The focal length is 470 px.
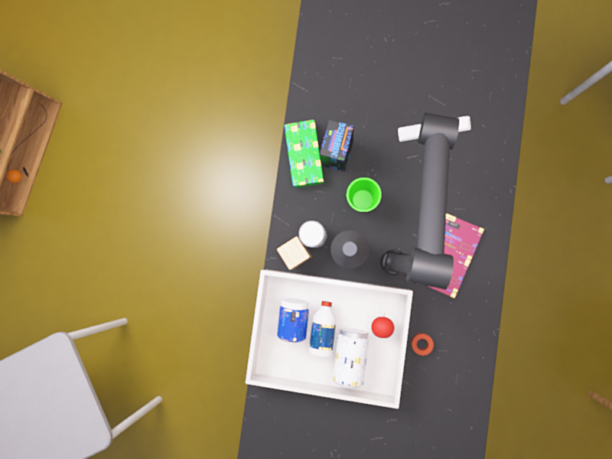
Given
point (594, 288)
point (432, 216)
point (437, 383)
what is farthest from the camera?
point (594, 288)

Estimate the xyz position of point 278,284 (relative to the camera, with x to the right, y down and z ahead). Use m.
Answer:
(-0.079, 0.154, 1.315)

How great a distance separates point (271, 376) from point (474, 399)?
0.551 metres

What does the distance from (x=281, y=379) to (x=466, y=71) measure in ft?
3.262

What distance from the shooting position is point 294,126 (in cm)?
130.0

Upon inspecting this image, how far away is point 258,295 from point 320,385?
29.8 cm

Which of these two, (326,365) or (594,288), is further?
(594,288)

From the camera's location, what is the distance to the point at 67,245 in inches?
84.82

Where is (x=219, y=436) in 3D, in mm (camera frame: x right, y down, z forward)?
(-379, 902, 2038)

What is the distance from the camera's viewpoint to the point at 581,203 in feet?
6.408

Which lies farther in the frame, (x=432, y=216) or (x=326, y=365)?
(x=326, y=365)

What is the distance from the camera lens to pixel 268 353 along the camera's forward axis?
51.41 inches

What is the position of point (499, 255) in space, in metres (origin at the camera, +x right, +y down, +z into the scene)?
(0.525, 0.071, 1.266)

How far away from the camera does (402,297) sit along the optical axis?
1281mm

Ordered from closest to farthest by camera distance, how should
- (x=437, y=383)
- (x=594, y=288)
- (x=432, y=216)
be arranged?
(x=432, y=216), (x=437, y=383), (x=594, y=288)

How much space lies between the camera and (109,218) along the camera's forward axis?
84.39 inches

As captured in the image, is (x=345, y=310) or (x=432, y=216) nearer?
(x=432, y=216)

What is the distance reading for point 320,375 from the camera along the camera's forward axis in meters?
1.289

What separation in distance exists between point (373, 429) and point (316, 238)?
55.0 cm

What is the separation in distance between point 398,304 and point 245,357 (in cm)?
99.1

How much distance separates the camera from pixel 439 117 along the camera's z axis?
2.498ft

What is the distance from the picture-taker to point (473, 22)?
1309mm

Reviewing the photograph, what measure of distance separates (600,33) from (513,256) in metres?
1.021
